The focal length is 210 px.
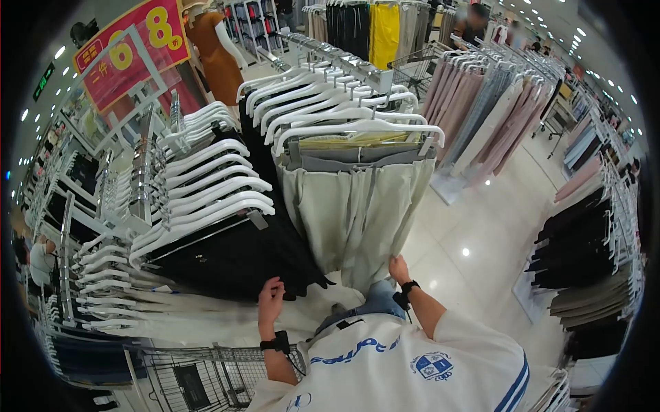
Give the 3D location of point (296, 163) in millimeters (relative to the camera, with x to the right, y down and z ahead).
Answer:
(-71, -85, 419)

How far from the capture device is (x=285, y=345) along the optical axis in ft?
1.51

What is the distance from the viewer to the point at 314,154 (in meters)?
0.41

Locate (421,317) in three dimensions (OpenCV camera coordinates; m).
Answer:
(0.236, 0.295, 0.465)

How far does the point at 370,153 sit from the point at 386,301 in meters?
0.55

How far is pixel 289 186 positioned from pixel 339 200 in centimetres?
15.1

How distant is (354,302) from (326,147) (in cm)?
136.0

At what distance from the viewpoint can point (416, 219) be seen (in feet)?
5.28

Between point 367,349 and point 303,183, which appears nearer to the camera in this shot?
point 367,349

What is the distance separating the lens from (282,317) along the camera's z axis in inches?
46.73

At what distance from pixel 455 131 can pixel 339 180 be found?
4.169 ft

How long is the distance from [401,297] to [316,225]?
13.51 inches

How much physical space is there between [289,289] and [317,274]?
15.5 cm

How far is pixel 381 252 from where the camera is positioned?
0.72 metres

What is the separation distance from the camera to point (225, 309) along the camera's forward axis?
604 mm

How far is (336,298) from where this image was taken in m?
1.43

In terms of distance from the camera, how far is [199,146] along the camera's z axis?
47.7 centimetres

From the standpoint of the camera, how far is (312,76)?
45.0 centimetres

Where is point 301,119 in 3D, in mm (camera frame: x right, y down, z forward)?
(-59, -167, 385)
